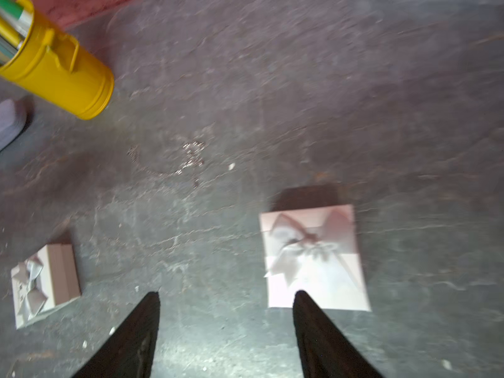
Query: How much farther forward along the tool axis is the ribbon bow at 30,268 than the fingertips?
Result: 13.4 cm.
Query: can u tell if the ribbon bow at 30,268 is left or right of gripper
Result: Left.
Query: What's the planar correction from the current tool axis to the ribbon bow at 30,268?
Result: Left by 24.9 cm; down by 12.3 cm.
